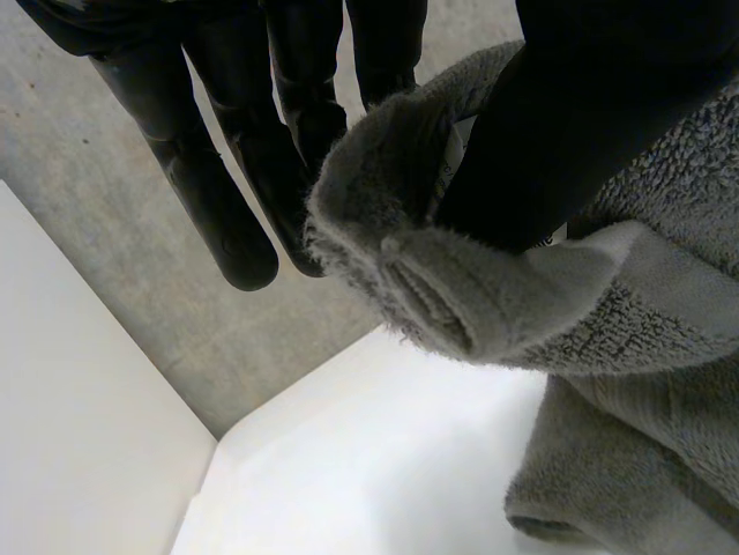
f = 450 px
Please report how much more distance separates the camera from pixel (191, 523) than from pixel (31, 482). (Unit: cm) Number only.

12.1

Find the distance between pixel (86, 375) and pixel (244, 503). (Unit: cm) Number only.

24.5

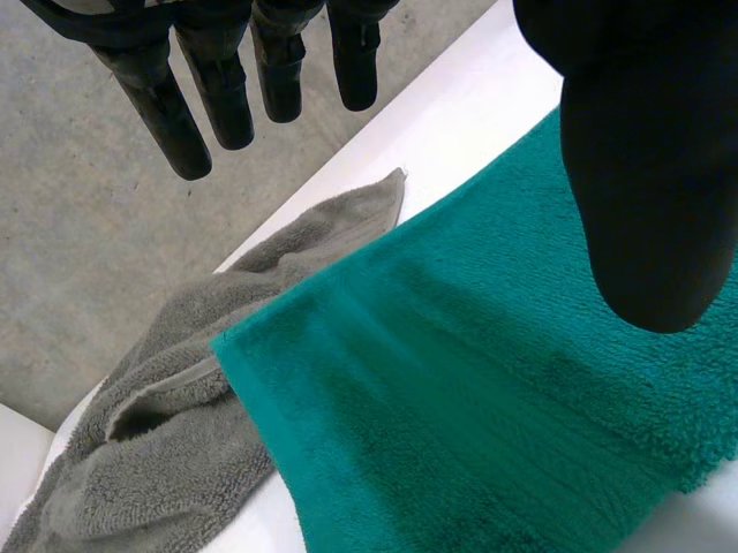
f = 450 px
Please report how much more distance separates the camera from pixel (626, 377) than from pixel (599, 506). (Unit: cm) Number only.

2.1

Find the distance between pixel (119, 225) and pixel (99, 417). (Unit: cm) Number only.

37.7

